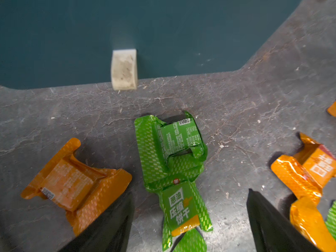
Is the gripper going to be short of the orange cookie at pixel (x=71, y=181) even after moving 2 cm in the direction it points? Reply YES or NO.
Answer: YES.
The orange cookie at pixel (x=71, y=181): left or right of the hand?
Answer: Left.
